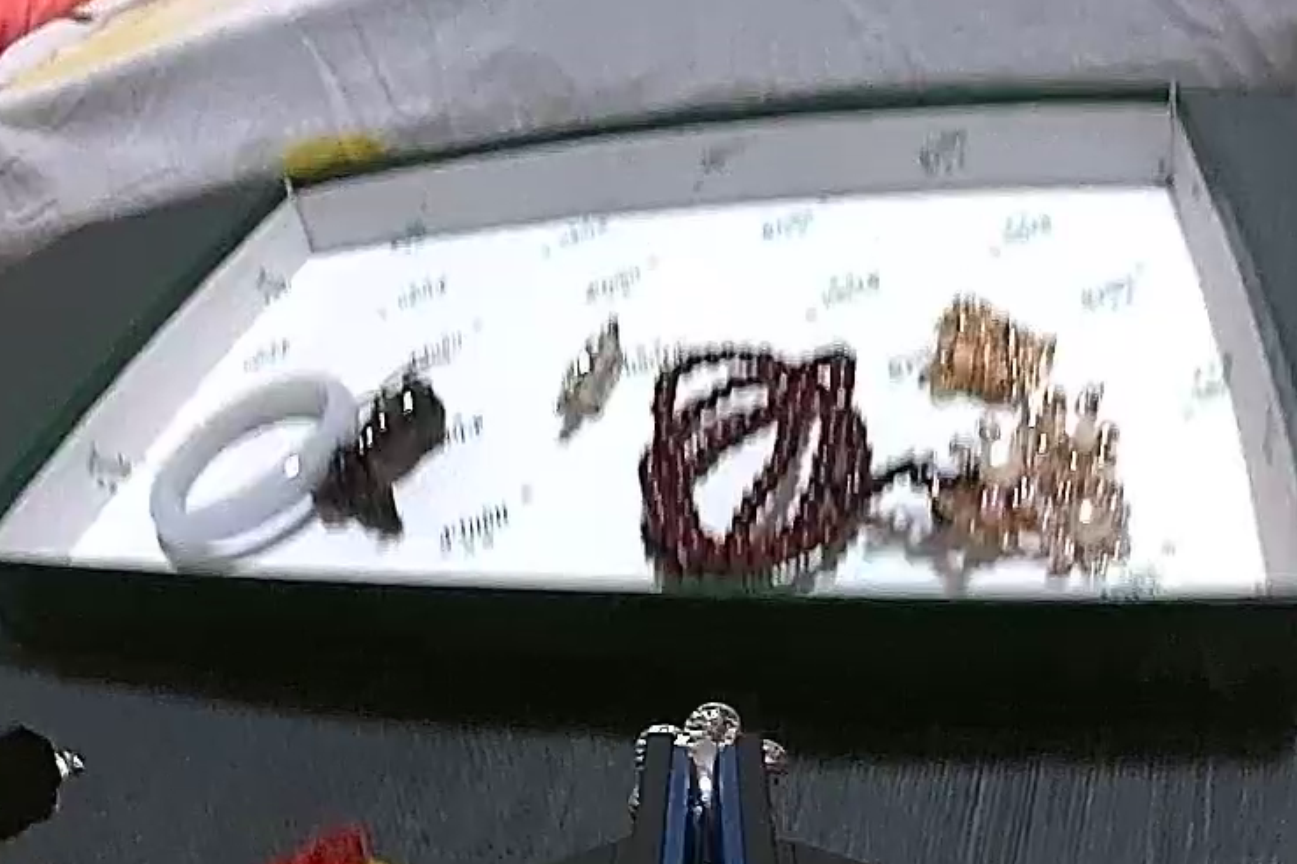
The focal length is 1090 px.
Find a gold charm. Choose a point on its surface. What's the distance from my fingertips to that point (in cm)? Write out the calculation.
Where the fingertips would meet: at (712, 800), depth ~ 12.9 cm
Gold charm: at (981, 355), depth ~ 25.3 cm
Forward = object depth - fingertip depth = 25.3 - 12.9 = 12.4 cm
Right of the fingertips ~ 6.6 cm
Down from the fingertips ~ -7.2 cm
Straight-line distance = sqrt(forward**2 + right**2 + down**2) = sqrt(12.4**2 + 6.6**2 + (-7.2)**2) = 15.8 cm
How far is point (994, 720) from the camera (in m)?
0.189
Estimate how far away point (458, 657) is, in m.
0.210
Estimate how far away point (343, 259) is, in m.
0.400
